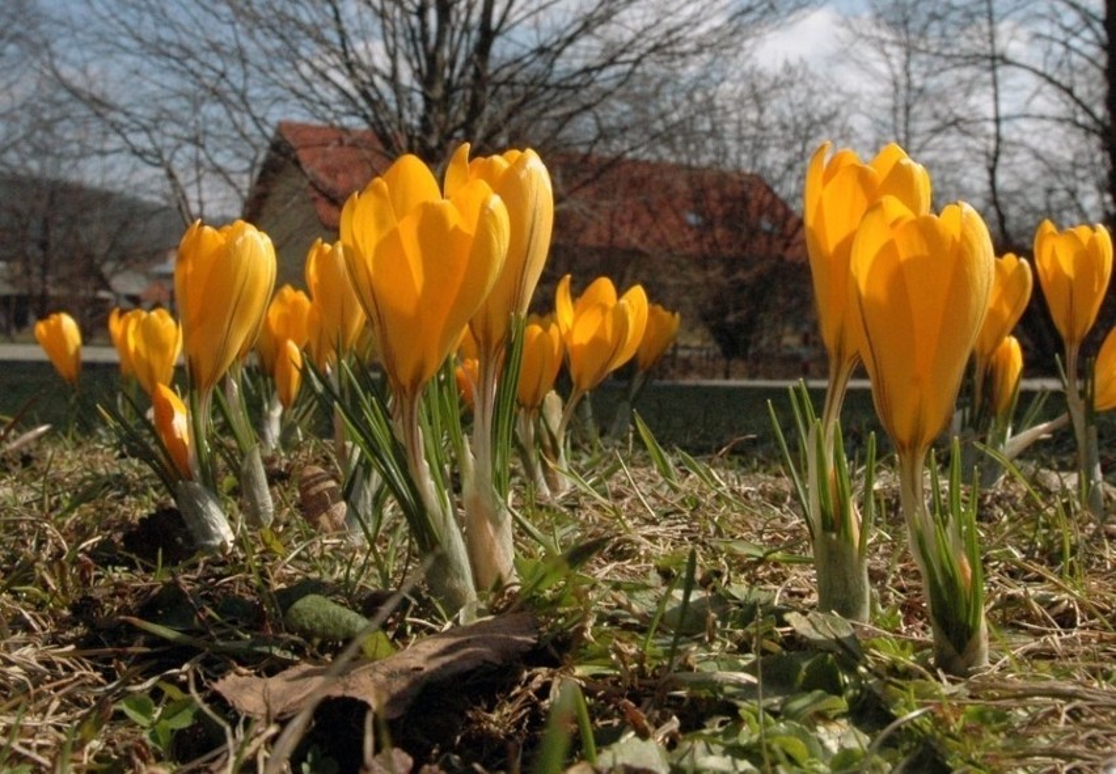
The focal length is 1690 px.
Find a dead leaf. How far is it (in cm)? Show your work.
Location: (387, 673)
Edge pixels: (232, 705), (536, 637)
Apparent size = sqrt((536 - 232)**2 + (705 - 637)**2) = 312 px
Physical size ~ 5.9 cm
Depth = focal length * physical size / apparent size = 1690 * 5.9 / 312 = 32.0 cm
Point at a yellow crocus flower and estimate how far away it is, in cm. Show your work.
Location: (918, 312)
Edge pixels: (911, 456), (926, 215)
Apparent size = sqrt((926 - 911)**2 + (456 - 215)**2) = 241 px
Physical size ~ 4.5 cm
Depth = focal length * physical size / apparent size = 1690 * 4.5 / 241 = 31.6 cm
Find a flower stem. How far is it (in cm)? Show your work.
Location: (483, 490)
Edge pixels: (481, 356), (489, 587)
Apparent size = sqrt((489 - 481)**2 + (587 - 356)**2) = 231 px
Physical size ~ 4.9 cm
Depth = focal length * physical size / apparent size = 1690 * 4.9 / 231 = 35.8 cm
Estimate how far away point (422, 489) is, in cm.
34.3
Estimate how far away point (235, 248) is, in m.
0.40
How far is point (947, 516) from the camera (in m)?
0.34
